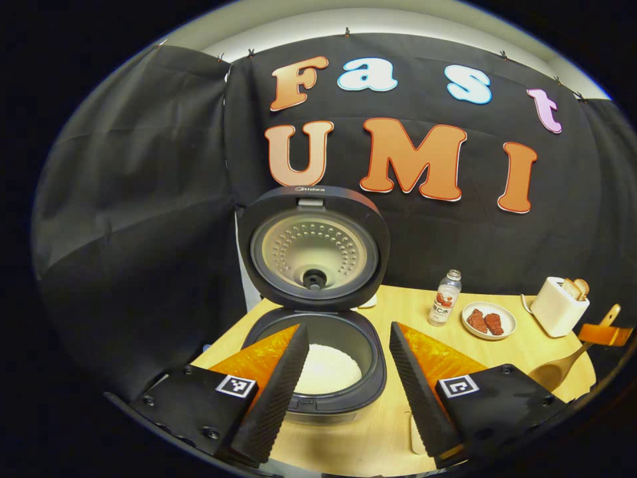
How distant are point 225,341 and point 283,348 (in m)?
0.49

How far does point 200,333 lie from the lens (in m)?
0.87

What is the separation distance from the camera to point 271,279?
1.228ft

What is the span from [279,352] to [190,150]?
989 millimetres

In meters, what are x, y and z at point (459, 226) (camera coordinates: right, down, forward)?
(0.490, -0.051, 0.624)

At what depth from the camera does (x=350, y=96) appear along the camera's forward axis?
0.65m

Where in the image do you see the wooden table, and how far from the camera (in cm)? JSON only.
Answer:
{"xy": [492, 358], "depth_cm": 30.8}

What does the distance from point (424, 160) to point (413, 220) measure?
0.788ft

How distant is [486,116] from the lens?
1.470ft

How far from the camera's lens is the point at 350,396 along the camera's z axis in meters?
0.20

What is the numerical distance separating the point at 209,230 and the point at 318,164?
0.60 meters

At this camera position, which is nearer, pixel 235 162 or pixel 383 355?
pixel 383 355

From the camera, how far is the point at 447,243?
0.66m

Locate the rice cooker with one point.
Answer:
[312,345]

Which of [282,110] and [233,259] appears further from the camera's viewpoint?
[233,259]

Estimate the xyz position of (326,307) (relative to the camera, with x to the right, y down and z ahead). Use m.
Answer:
(0.012, 0.147, 0.382)

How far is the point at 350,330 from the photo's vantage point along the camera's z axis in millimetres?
350

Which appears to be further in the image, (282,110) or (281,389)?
(282,110)

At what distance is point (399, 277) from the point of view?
77.3 cm
